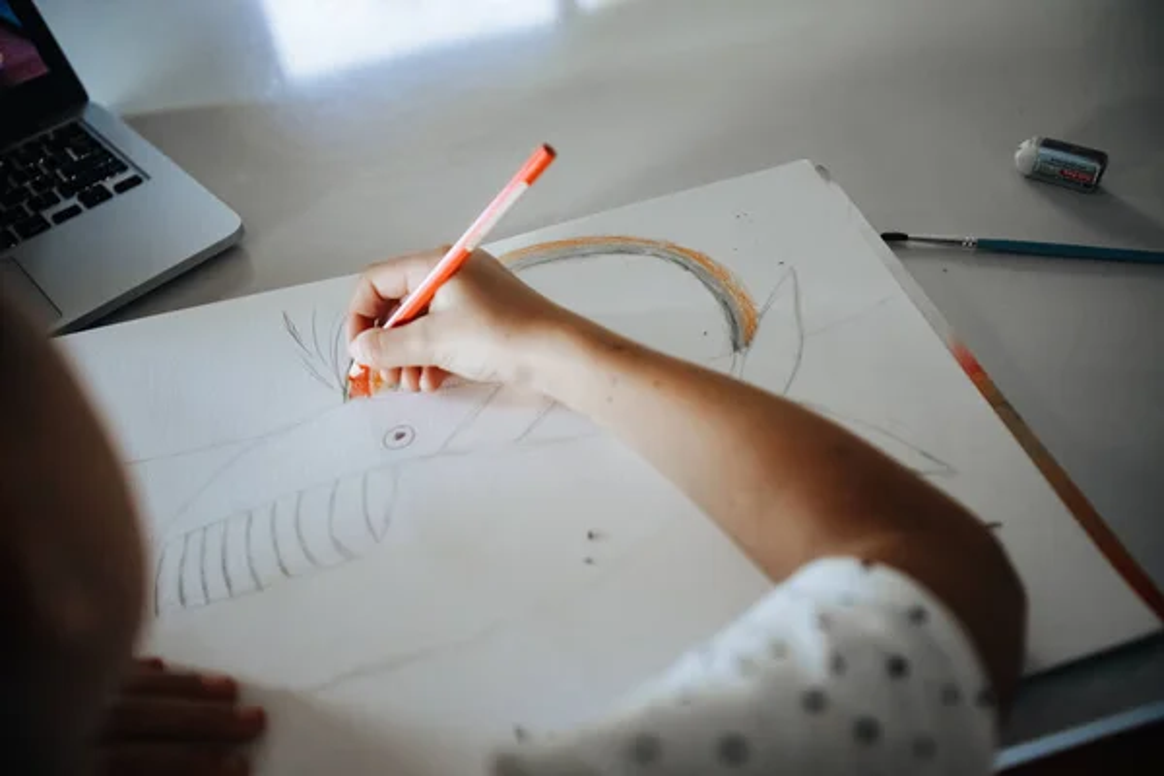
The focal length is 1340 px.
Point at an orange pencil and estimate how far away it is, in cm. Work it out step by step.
Position in the image: (456, 258)
Endpoints: (348, 394), (548, 146)
Apparent size = √((548 - 348)² + (394 - 146)²) = 319 px
True size ≈ 14.5 cm
Distance = focal length · true size / apparent size = 1340 · 14.5 / 319 = 60.9 cm
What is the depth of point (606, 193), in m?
0.718
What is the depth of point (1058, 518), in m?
0.543
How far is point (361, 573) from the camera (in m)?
0.565
